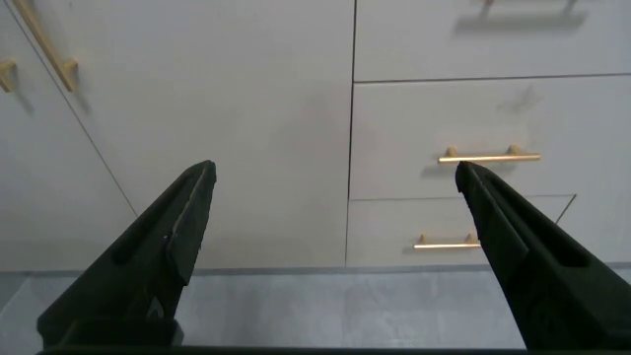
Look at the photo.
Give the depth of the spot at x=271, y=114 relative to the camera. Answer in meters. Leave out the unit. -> 0.465
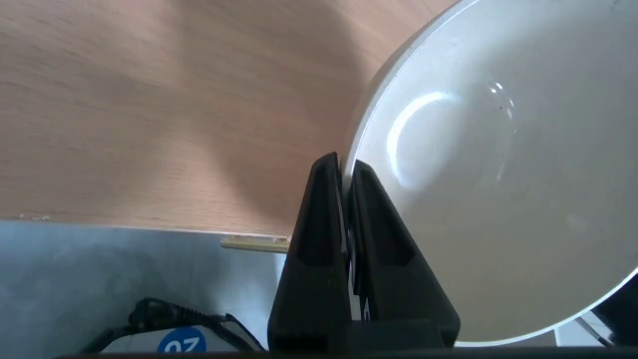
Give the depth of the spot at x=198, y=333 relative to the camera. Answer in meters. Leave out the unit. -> 0.639
